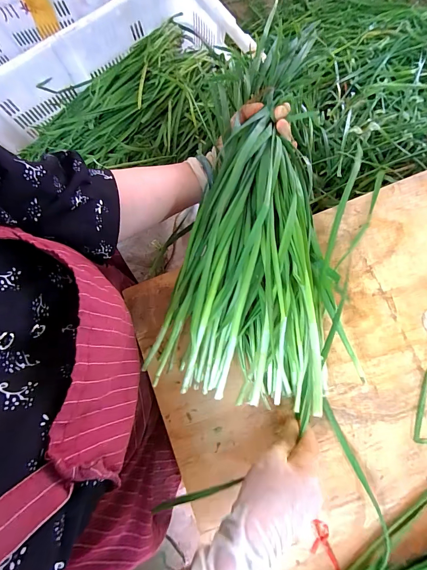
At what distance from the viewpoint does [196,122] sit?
2.244 feet

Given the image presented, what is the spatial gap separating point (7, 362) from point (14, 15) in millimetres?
947

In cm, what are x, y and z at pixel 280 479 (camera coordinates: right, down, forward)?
(5.8, 16.8, 27.4)

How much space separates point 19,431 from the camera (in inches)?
7.03

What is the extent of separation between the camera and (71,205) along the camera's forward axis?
267 mm

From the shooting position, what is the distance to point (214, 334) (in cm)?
30.8

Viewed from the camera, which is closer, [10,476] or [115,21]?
[10,476]

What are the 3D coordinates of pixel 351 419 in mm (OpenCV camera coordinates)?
(159, 153, 361)

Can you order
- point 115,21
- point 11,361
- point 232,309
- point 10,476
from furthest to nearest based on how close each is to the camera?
point 115,21, point 232,309, point 11,361, point 10,476

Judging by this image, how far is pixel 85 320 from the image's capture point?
20.2cm

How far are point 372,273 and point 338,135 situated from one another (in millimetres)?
365

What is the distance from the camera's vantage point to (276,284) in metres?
0.284

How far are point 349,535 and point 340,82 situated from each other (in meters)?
0.820

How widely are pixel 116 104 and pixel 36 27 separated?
1.140ft

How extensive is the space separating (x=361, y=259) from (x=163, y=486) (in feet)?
1.260

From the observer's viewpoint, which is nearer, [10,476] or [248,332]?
[10,476]

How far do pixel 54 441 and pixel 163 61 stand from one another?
2.704ft

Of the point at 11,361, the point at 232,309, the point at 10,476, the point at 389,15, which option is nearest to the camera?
the point at 10,476

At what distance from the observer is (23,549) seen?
0.171 metres

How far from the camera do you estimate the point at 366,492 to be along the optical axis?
352mm

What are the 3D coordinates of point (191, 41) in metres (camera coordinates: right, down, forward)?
(-0.059, -0.642, 0.731)

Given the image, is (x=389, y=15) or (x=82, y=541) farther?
(x=389, y=15)

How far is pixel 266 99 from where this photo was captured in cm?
35.0
